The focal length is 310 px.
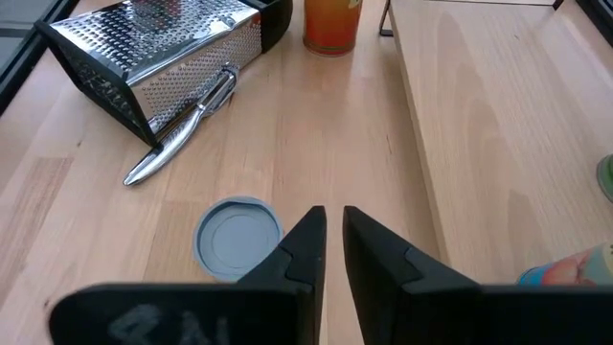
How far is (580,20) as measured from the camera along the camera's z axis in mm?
428

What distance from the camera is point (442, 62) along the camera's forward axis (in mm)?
310

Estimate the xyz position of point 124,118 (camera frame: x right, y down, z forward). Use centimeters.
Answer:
(-17.2, -5.2, 29.6)

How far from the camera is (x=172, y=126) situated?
11.98 inches

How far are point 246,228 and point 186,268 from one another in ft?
0.20

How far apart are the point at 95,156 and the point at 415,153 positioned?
12.09 inches

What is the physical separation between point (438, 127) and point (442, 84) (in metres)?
0.06

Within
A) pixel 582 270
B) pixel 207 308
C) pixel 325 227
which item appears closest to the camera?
pixel 207 308

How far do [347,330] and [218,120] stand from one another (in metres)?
0.23

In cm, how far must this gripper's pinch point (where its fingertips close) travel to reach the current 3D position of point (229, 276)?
13.1

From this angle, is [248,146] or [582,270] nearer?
[582,270]

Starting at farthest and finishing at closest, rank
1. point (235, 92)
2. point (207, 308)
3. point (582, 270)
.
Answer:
point (235, 92), point (582, 270), point (207, 308)

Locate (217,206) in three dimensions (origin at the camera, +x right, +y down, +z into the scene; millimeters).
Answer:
(-66, 25, 237)

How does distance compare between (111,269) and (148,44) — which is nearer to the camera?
(111,269)

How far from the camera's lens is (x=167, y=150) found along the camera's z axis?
0.956 feet

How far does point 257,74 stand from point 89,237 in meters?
0.23

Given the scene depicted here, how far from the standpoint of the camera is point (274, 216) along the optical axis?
0.768ft

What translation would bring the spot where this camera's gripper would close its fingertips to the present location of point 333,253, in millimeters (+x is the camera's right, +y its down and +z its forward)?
(13, 47, 146)

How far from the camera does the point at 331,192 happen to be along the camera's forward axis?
284 mm

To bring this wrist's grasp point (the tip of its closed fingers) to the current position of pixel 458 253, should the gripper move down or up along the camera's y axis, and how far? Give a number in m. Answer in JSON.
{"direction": "down", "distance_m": 0.036}

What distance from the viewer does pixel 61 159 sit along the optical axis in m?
0.29

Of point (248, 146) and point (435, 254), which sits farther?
point (248, 146)

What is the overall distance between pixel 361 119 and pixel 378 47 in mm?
124

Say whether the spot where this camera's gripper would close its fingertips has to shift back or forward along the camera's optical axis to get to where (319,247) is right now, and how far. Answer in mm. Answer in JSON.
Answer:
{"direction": "back", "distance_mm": 34}

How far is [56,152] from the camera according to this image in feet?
0.96

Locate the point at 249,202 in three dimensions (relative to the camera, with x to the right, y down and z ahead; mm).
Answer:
(-42, 22, 239)

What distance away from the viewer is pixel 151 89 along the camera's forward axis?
0.26 meters
